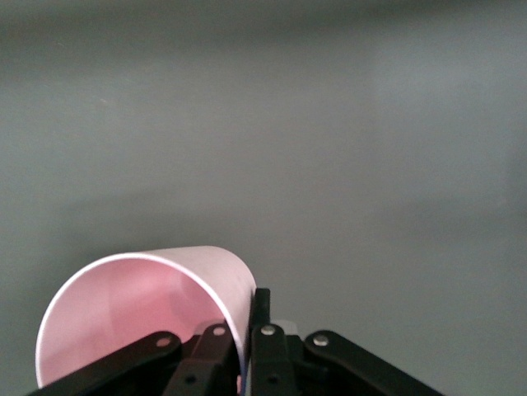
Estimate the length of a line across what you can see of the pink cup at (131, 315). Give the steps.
Real size ≈ 8.8 cm
Edge pixels: (42, 320), (249, 310)
Apparent size = √((249 − 42)² + (320 − 310)²) = 207 px
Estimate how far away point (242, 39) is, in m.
0.510
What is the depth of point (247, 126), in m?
0.541
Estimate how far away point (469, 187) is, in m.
0.533
